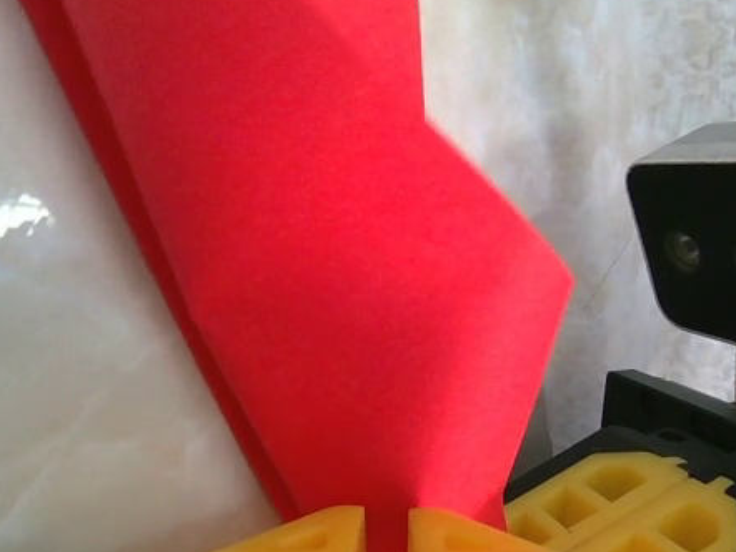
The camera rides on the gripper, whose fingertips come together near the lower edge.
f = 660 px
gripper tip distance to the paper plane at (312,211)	2 inches.
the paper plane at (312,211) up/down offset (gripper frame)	2 inches up.
